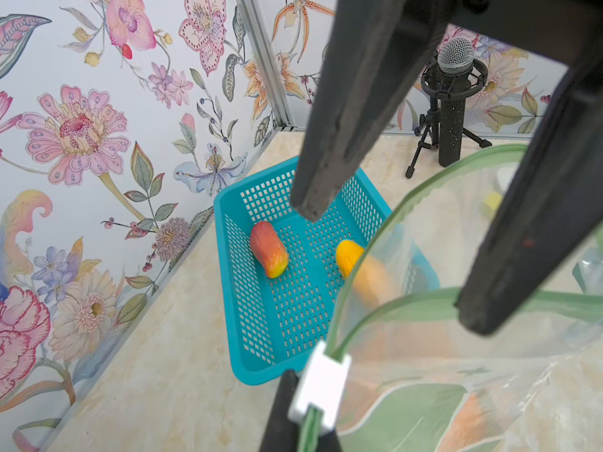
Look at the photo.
* **estimated depth of the spot at pixel <518, 115>:** 68 cm
* **range the spot at pixel <126, 294> to the spot at pixel <144, 123>:** 30 cm
* **the spot at pixel <141, 134> range from camera:** 58 cm
* **Euclidean distance the spot at pixel <219, 434> to the spot at pixel <160, 407>:** 11 cm
